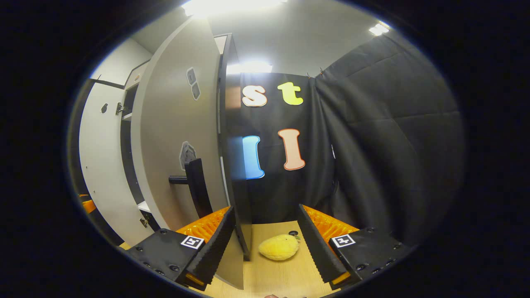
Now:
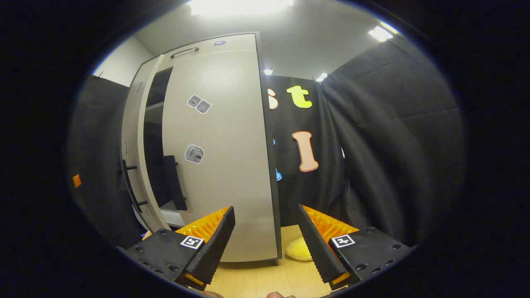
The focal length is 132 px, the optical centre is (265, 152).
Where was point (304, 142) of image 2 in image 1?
[291, 140]
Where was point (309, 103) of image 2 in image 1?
[300, 100]
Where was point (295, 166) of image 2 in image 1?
[279, 164]
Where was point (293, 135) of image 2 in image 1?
[279, 132]
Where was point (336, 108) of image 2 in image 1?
[328, 105]
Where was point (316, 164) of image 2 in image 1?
[302, 163]
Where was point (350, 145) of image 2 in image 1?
[341, 144]
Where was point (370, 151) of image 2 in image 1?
[360, 152]
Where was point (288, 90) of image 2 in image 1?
[279, 87]
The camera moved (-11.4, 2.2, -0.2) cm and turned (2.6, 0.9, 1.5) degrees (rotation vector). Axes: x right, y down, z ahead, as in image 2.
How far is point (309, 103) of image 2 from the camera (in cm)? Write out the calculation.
In image 1: (300, 100)
Lens distortion: too large to triangulate
Depth ≈ 102.3 cm
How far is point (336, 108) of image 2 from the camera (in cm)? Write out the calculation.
In image 1: (328, 105)
Lens distortion: too large to triangulate
Depth ≈ 93.3 cm
